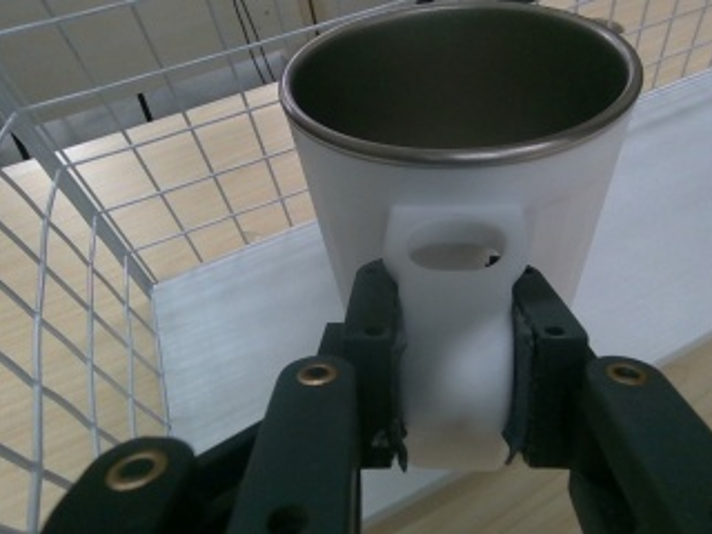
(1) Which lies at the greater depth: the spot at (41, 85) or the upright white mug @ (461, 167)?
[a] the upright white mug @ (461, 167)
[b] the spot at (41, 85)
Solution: b
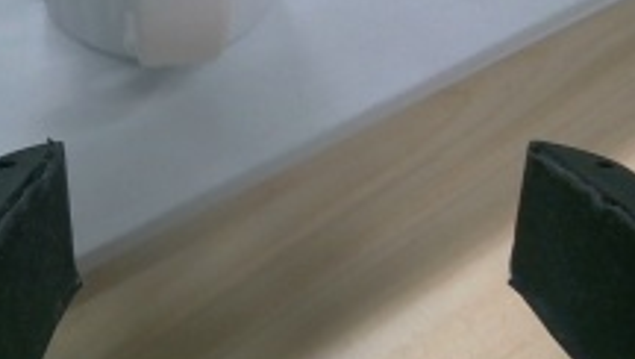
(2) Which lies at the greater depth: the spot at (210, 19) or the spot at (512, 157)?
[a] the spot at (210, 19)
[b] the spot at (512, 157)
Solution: b
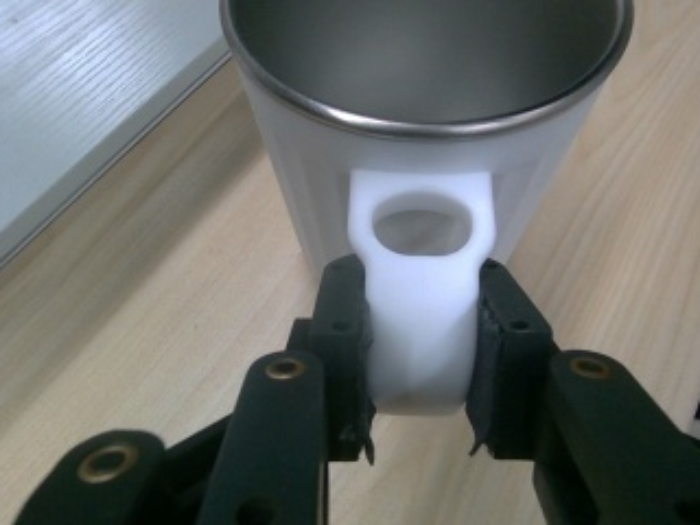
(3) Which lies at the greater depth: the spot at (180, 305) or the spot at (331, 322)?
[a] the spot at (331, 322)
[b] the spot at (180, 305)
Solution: b
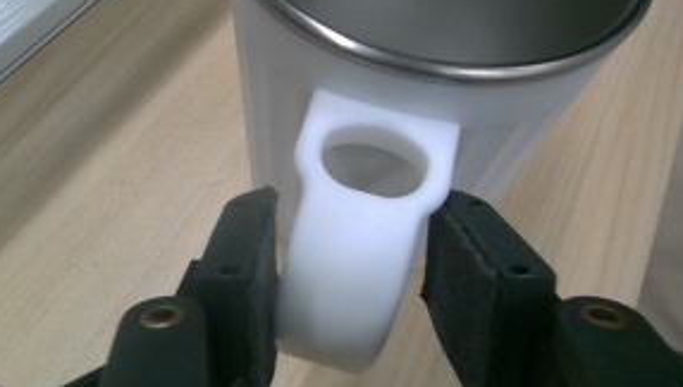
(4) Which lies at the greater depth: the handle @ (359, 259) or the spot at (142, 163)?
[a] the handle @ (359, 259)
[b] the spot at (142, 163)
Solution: b
